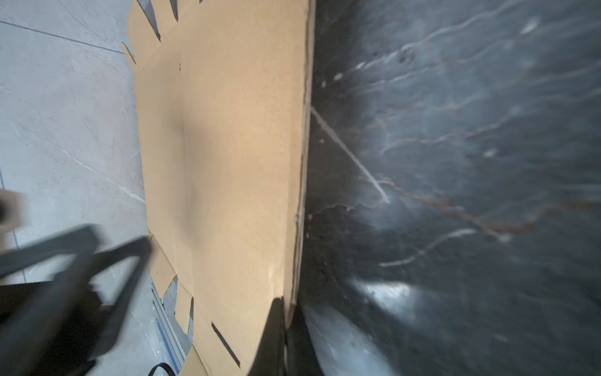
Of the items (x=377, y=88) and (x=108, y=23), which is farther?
(x=108, y=23)

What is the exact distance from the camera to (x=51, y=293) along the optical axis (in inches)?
4.15

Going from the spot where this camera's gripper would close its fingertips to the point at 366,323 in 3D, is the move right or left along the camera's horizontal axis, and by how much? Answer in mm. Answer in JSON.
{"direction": "right", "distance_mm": 34}

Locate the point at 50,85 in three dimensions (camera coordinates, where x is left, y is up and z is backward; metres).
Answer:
(0.371, 0.153, -0.331)

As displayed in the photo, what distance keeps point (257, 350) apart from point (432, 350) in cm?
5.9

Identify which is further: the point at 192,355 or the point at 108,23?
the point at 108,23

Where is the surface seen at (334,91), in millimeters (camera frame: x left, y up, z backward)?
(-19, 38, -87)

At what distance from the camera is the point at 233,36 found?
0.111 meters

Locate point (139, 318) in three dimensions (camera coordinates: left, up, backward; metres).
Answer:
(0.332, -0.273, -0.474)

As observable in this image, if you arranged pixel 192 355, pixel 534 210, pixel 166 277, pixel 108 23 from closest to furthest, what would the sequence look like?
pixel 534 210
pixel 192 355
pixel 166 277
pixel 108 23

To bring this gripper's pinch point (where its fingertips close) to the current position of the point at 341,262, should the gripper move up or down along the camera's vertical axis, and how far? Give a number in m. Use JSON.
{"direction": "up", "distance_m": 0.020}

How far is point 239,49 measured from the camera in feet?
0.352

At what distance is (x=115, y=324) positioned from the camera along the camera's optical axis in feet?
0.485

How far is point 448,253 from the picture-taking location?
0.066 m

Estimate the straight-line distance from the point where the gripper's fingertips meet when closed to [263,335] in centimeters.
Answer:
2.5

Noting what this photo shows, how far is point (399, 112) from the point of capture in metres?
0.071

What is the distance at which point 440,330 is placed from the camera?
0.070 metres

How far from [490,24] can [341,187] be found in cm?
6.0

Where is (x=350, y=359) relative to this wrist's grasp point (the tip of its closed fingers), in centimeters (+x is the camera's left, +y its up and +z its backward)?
(-3.0, -2.2, -0.2)

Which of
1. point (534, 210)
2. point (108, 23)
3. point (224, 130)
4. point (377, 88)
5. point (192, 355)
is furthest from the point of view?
point (108, 23)

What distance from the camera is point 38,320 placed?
3.98 inches

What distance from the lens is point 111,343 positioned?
0.477ft

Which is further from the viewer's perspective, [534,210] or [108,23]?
[108,23]

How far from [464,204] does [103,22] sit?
53.7 centimetres

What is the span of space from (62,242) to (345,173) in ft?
0.501

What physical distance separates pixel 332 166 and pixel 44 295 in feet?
0.500

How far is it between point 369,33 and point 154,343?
26.60 inches
